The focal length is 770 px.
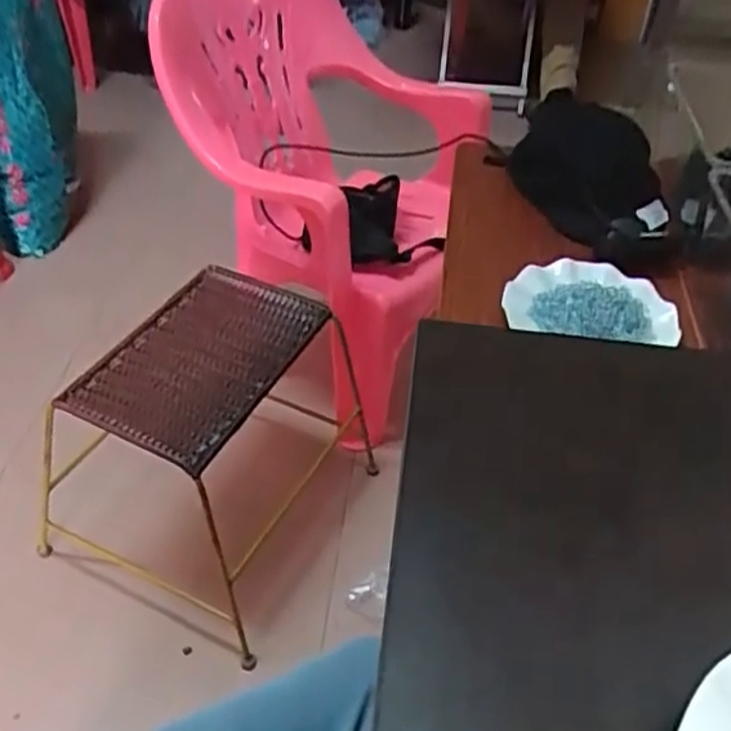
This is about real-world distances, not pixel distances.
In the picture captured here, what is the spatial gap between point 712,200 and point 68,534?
950 millimetres

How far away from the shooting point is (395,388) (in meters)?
1.281

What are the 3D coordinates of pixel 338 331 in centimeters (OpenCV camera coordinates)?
(-3.9, -4.8, 110.5)

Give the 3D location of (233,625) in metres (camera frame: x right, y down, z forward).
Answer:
(-0.176, 0.349, 1.030)

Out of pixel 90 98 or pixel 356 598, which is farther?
pixel 90 98

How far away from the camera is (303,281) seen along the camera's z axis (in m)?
1.248

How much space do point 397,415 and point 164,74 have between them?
2.115 ft

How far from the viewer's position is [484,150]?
1.043 metres

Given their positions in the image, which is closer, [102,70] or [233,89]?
[233,89]

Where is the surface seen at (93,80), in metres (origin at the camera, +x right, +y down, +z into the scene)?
(-0.728, -0.762, 2.063)

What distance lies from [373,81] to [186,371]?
0.601 metres

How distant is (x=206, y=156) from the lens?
1085 mm

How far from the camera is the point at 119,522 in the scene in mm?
1064

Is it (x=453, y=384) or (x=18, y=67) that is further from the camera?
(x=18, y=67)

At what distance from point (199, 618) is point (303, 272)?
1.784 ft

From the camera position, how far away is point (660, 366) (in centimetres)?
49.5

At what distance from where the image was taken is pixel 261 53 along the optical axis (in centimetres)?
120.6

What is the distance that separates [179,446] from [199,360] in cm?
12.9

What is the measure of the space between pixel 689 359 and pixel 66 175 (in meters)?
1.526

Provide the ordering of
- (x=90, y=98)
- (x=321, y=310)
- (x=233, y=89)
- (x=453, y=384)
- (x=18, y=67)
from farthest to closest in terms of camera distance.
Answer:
(x=90, y=98) → (x=18, y=67) → (x=233, y=89) → (x=321, y=310) → (x=453, y=384)

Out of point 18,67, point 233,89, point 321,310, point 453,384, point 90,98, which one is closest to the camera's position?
point 453,384

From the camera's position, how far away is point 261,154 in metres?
1.218

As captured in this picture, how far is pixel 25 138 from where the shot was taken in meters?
1.546
